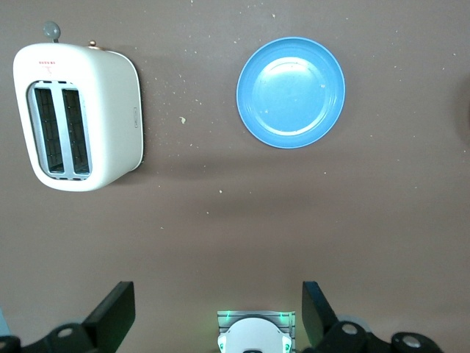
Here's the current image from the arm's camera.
farther from camera: the toaster at (78, 92) or the blue plate at (291, 90)?
[A] the blue plate
[B] the toaster
Answer: A
Quick check: width of the blue plate at (291, 90)?
[A] 371 millimeters
[B] 198 millimeters
Answer: B
More than 400 millimeters wide: is that true of the toaster at (78, 92)?
[A] Yes
[B] No
Answer: B
